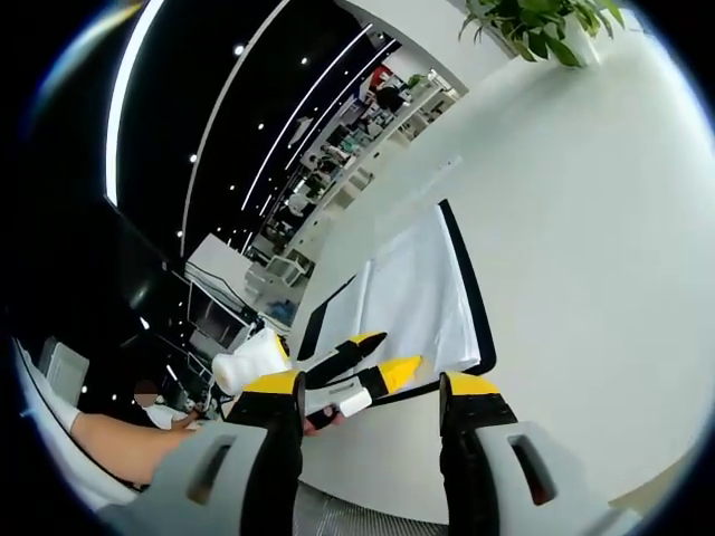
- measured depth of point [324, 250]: 106 cm
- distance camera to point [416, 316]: 28 cm
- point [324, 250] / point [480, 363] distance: 94 cm
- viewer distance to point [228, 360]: 17 cm
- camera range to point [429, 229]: 38 cm
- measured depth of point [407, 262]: 37 cm
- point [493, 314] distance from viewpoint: 20 cm
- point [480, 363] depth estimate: 18 cm
